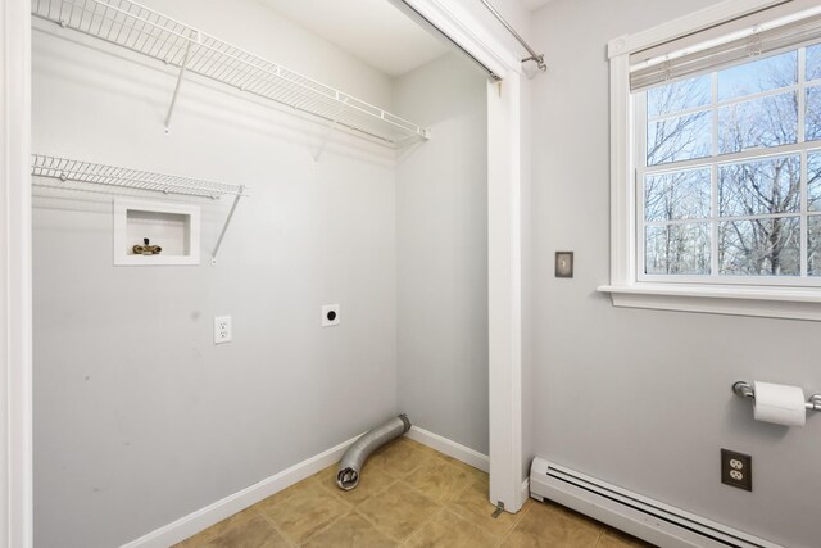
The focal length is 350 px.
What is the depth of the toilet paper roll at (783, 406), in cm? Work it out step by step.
Edges: (753, 404), (806, 404)
Actual span ≈ 18.0 cm
Span in the image = 806 - 753 = 53 px
Depth = focal length × actual span / span in the image = 350 × 18.0 / 53 = 118.9 cm
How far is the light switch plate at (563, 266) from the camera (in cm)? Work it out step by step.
Edges: (564, 251), (564, 278)
Actual span ≈ 13.7 cm
Span in the image = 278 - 251 = 27 px
Depth = focal length × actual span / span in the image = 350 × 13.7 / 27 = 177.6 cm
